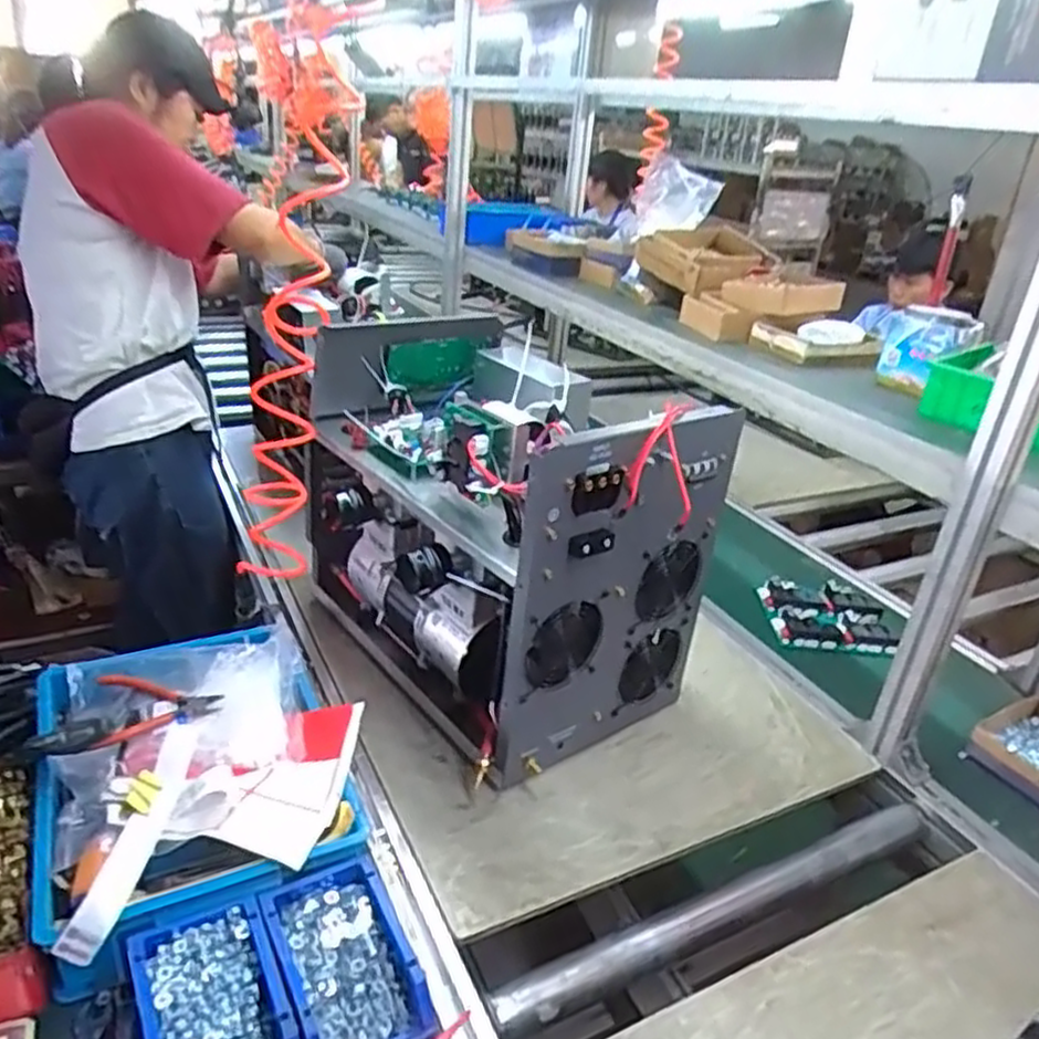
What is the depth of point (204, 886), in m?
0.79
